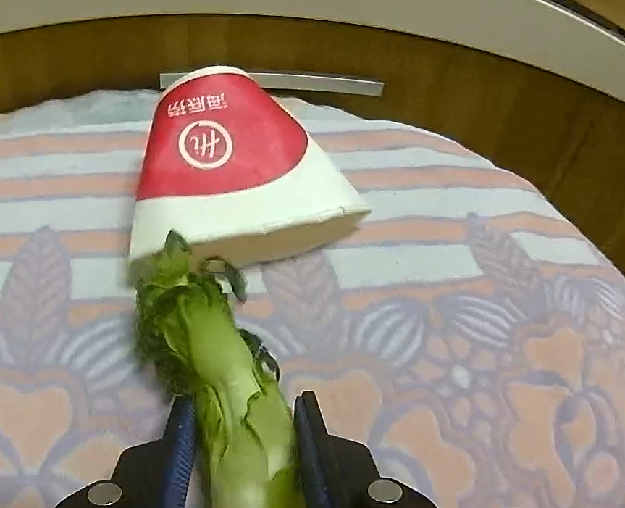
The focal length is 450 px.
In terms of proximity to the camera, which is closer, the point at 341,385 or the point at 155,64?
the point at 341,385

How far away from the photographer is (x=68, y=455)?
104 millimetres

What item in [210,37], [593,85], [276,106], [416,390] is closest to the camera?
[416,390]

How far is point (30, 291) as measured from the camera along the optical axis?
0.452 ft

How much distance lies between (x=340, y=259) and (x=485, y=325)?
0.217 ft

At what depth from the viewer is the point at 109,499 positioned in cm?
6.7

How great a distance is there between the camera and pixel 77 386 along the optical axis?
4.70 inches

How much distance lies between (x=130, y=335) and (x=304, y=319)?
6.1 cm

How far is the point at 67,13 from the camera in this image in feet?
0.64

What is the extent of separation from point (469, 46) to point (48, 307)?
0.29 m

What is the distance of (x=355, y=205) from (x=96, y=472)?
13.4 cm

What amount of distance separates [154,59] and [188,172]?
0.14m

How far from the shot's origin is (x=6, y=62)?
0.21m

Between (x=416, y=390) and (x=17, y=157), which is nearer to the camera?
(x=416, y=390)

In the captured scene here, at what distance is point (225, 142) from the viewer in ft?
0.53

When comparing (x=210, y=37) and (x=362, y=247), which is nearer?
(x=362, y=247)

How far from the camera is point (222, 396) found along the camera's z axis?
0.358 feet

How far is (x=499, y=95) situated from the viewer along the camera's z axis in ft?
1.02

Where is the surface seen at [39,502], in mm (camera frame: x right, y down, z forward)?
(-75, 69, 92)

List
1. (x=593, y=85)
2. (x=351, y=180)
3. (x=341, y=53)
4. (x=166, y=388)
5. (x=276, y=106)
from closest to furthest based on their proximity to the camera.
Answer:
(x=166, y=388) → (x=276, y=106) → (x=351, y=180) → (x=341, y=53) → (x=593, y=85)

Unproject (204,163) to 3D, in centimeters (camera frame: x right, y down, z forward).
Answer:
(-3.8, -3.3, 15.6)

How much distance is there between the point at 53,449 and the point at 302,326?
93 millimetres

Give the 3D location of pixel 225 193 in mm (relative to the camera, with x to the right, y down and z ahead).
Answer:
(-30, -22, 154)
